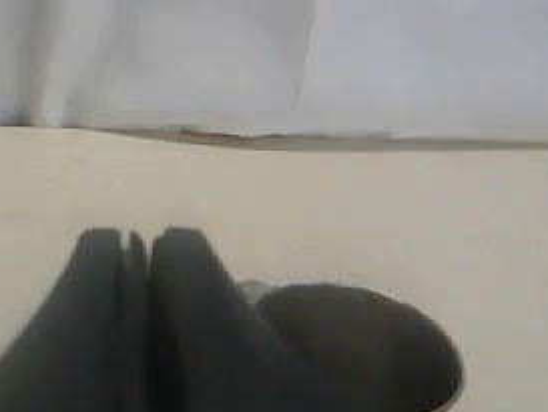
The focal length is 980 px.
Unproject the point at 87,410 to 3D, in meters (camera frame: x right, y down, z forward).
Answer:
(-0.014, 0.015, 0.076)

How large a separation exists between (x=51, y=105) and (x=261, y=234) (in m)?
0.20

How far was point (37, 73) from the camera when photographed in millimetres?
691

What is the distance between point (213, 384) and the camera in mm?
82

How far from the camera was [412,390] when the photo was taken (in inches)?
16.21

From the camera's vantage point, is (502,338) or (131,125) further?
(131,125)

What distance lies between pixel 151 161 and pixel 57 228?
113mm

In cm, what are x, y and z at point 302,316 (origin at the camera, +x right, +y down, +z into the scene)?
(1.1, 4.5, 42.3)

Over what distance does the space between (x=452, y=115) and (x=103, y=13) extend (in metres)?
0.27

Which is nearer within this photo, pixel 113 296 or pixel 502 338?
pixel 113 296

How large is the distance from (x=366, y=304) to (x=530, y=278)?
218 mm

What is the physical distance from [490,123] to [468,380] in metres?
0.30

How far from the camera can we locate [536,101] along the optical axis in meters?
0.77

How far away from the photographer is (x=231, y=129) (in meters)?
0.72

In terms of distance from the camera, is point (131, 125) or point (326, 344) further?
point (131, 125)

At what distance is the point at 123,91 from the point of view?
27.69 inches

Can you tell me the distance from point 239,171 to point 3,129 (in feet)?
0.57

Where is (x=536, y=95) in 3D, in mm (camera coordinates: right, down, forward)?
(195, -84, 766)

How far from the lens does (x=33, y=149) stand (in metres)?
0.68

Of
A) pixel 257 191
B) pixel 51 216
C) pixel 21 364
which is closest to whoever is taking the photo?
pixel 21 364

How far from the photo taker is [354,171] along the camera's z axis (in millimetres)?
711

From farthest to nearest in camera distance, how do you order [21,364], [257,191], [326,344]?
1. [257,191]
2. [326,344]
3. [21,364]

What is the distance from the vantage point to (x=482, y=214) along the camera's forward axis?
67.6 centimetres
